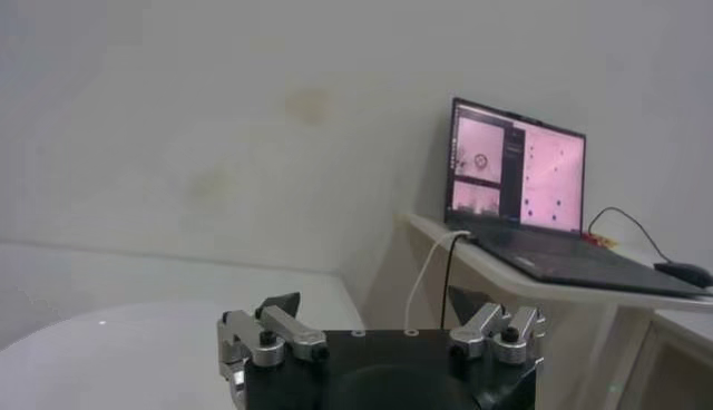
In this image, which is closer: the point at 247,308 or the laptop at 524,184? the point at 247,308
how about the point at 334,149, is it farther than 90 centimeters from the camera no
The point at 40,127 is how far from the laptop at 524,184? 87.6 centimeters
Distance, the point at 214,187 to the point at 365,87? 33.9 centimeters
For the log: distance between the point at 78,72 and the point at 334,149? 43.1 centimeters
